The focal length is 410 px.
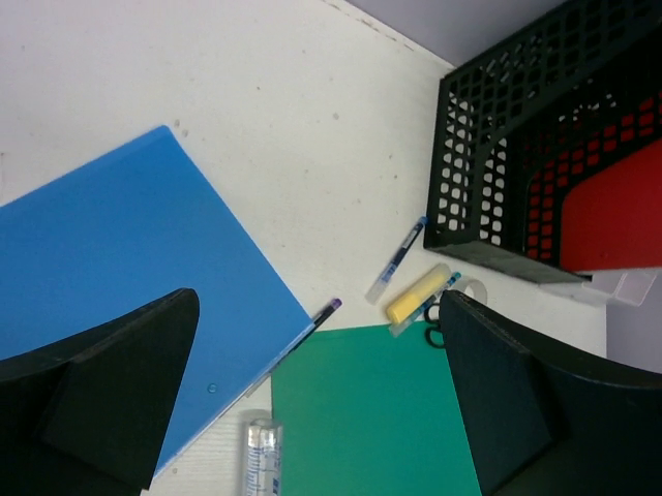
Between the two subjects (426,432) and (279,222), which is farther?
(426,432)

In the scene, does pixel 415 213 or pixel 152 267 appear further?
pixel 415 213

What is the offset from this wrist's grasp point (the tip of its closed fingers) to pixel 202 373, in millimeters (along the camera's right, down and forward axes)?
(-112, 92, 212)

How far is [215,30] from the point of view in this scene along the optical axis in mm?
415

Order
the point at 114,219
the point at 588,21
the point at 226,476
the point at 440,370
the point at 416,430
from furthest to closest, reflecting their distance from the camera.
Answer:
the point at 440,370 > the point at 416,430 > the point at 588,21 > the point at 226,476 > the point at 114,219

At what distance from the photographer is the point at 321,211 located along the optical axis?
457mm

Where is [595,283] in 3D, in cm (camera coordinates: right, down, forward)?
(40.4, 4.7, 61.9)

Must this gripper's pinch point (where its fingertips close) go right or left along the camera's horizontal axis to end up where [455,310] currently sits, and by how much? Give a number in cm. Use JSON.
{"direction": "right", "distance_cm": 4.6}

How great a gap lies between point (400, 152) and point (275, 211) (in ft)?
0.66

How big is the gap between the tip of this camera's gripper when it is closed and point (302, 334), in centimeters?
27.3

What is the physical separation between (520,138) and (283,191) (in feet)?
1.23

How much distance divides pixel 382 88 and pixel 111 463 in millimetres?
520

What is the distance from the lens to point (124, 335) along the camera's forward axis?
9.9 cm

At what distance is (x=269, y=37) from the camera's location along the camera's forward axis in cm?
44.8

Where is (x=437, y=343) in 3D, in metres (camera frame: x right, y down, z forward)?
(0.133, 0.116, 0.519)

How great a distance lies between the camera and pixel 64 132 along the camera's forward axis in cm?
33.7

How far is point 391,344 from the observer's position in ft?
1.59

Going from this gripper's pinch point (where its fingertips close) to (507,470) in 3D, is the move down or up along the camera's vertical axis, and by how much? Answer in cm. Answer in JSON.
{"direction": "down", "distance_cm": 3.4}

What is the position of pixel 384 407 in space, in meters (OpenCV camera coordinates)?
(0.058, 0.179, 0.467)

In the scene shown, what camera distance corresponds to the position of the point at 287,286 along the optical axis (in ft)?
1.40

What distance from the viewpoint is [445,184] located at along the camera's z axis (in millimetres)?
533

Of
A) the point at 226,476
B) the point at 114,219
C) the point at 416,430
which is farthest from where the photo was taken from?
the point at 416,430

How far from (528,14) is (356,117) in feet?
0.82

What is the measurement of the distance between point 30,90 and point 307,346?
0.34m

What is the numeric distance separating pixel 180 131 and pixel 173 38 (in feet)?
0.31

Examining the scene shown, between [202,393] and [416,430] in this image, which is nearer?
[202,393]

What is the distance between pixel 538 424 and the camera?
7.9cm
